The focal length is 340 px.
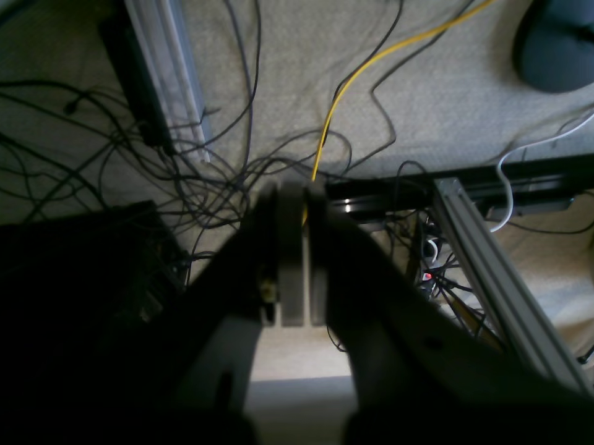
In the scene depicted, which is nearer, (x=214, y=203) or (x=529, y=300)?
(x=529, y=300)

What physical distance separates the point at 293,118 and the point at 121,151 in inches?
14.19

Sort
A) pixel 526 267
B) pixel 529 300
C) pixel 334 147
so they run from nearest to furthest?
pixel 529 300, pixel 334 147, pixel 526 267

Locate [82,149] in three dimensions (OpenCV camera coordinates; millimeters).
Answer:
(-436, -148, 694)

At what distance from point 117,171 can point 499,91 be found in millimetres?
791

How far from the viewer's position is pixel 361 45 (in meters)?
0.564

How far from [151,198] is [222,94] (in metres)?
0.328

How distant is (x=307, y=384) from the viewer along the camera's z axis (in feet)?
5.310

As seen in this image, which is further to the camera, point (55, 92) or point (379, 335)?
point (55, 92)

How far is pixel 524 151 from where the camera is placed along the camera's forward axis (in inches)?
28.77

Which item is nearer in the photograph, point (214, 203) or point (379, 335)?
point (379, 335)

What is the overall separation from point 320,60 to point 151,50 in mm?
267

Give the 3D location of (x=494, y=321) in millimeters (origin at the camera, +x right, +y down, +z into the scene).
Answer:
(307, 155, 522)

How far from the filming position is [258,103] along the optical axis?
2.058ft

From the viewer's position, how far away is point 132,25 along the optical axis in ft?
1.563

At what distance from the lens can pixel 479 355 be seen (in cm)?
5.5

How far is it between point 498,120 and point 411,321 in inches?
29.91

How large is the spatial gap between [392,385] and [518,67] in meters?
0.692

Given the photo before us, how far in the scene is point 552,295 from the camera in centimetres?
116.9

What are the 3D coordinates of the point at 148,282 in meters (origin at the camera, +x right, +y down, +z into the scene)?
(-0.339, 0.137, 0.781)

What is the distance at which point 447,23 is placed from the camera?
544mm

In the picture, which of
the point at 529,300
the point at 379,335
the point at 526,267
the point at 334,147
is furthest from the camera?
the point at 526,267

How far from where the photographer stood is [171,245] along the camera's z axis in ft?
2.975
